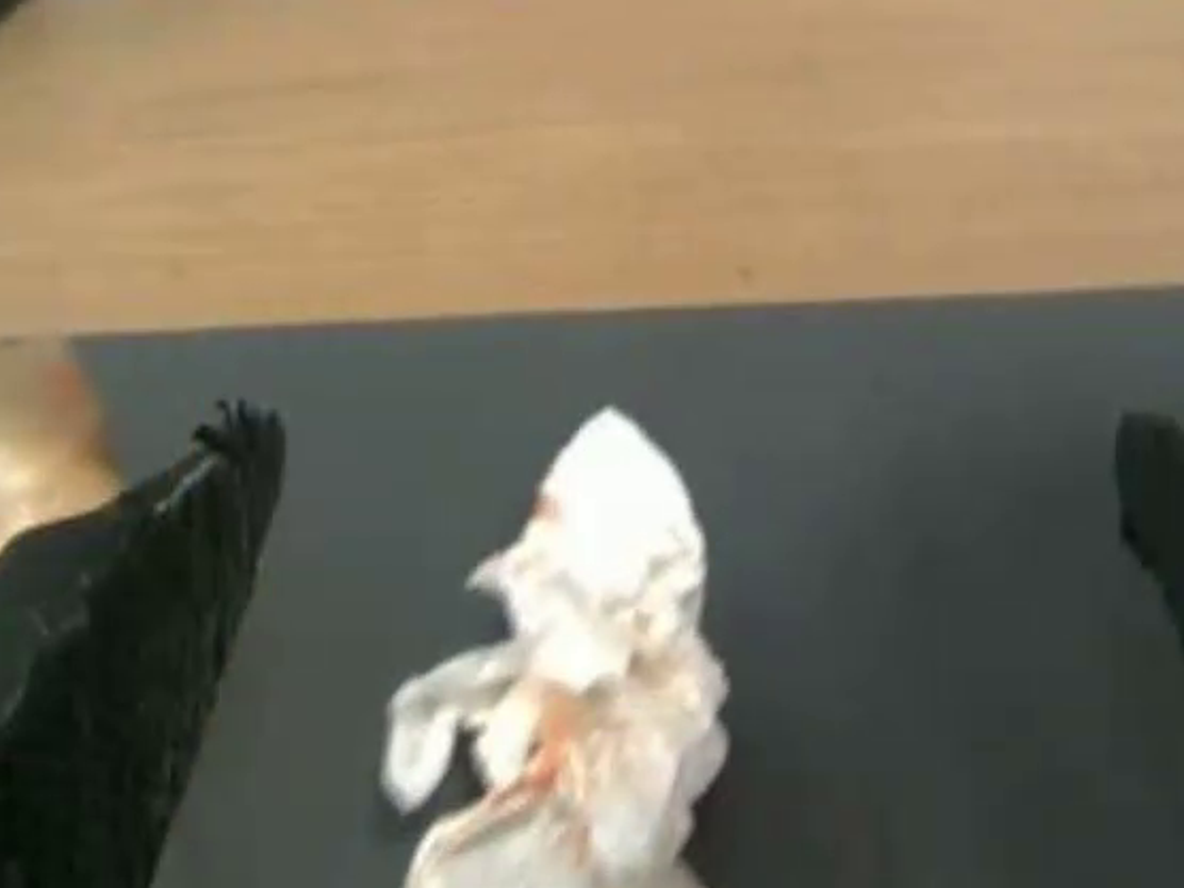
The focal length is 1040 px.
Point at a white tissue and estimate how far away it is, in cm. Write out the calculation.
Position in the image: (584, 716)
Edge pixels: (389, 741), (726, 690)
Size in pixels = √((726 - 389)² + (741 - 690)²) = 341 px
Actual size ≈ 6.1 cm
Depth = focal length × actual size / size in pixels = 1040 × 6.1 / 341 = 18.6 cm
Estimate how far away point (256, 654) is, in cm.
22.3
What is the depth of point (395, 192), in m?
0.35
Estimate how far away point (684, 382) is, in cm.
28.1
